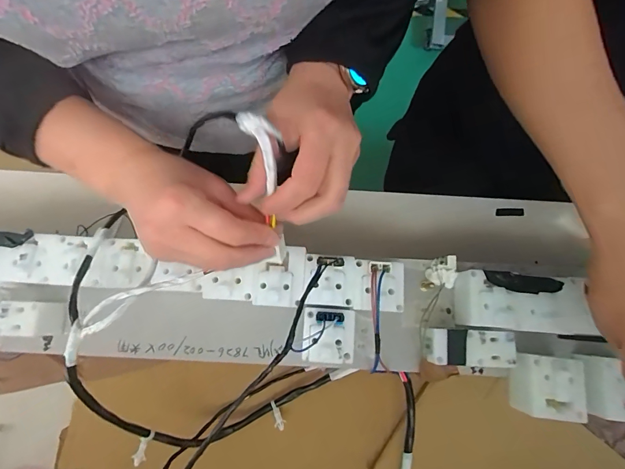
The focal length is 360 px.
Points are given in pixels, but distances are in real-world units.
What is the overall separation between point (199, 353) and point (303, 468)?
7.24 inches

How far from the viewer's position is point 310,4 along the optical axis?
0.221m

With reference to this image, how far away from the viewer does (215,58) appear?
271mm

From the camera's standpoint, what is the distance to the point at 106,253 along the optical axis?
32.6 cm

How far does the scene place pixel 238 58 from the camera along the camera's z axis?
0.276m

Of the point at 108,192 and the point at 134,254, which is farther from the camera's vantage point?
the point at 134,254

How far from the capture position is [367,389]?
1.365 feet

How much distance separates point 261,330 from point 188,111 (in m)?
0.227

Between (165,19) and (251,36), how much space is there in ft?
0.179

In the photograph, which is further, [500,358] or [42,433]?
[42,433]

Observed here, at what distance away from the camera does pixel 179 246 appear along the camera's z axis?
24.2 cm

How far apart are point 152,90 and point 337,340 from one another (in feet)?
0.908

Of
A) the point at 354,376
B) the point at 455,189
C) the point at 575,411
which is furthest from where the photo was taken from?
the point at 455,189

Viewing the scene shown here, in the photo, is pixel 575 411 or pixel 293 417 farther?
pixel 293 417

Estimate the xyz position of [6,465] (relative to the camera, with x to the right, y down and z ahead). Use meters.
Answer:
(-0.345, 0.261, 0.406)

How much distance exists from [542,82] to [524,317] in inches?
7.64

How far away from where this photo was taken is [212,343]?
352 mm

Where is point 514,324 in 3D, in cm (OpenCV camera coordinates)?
(17.7, 7.9, 31.6)

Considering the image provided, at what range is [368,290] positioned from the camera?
320 mm

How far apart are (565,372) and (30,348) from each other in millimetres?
486

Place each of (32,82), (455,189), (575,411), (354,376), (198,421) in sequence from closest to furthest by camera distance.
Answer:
(32,82), (575,411), (198,421), (354,376), (455,189)

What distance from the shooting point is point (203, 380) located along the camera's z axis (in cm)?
40.7

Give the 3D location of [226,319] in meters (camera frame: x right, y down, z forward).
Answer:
(-0.085, 0.084, 0.358)
